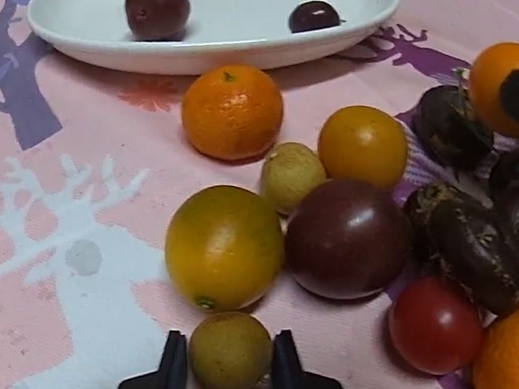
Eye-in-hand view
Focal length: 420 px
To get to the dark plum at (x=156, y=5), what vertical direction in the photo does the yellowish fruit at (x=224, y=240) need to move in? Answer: up
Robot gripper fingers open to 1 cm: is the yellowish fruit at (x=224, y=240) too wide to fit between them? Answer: yes
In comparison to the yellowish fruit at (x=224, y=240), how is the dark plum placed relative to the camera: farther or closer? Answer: farther
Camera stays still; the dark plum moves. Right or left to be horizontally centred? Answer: right
